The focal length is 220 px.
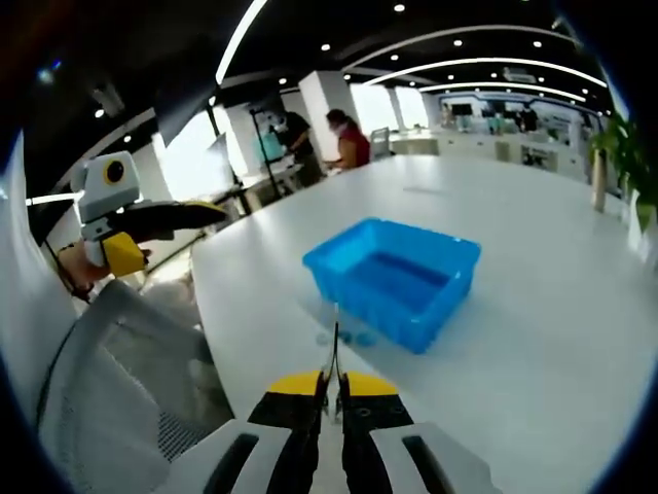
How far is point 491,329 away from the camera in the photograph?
16.2 cm

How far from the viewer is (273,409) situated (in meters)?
0.065

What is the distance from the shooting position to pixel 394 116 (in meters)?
4.380

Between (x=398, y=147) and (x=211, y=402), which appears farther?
(x=398, y=147)

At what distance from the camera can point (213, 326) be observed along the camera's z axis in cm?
27.5

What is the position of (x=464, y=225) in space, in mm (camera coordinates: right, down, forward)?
(230, -68, 326)

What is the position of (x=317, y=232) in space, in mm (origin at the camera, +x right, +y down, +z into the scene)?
(-30, -68, 451)

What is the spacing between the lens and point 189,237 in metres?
3.405

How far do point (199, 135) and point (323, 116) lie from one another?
2245 millimetres

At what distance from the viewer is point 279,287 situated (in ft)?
1.042

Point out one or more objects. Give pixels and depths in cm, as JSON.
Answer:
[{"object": "washers", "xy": [344, 336], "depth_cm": 21.4}, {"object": "container", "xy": [396, 279], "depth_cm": 26.0}]

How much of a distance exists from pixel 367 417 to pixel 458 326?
6.38 inches

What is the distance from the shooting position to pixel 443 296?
5.89 inches

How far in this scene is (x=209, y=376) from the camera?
20.8 cm

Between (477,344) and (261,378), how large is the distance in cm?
20.9

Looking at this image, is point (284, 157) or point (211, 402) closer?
point (211, 402)

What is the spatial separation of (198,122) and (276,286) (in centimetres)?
423.2

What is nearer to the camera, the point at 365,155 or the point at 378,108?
the point at 365,155
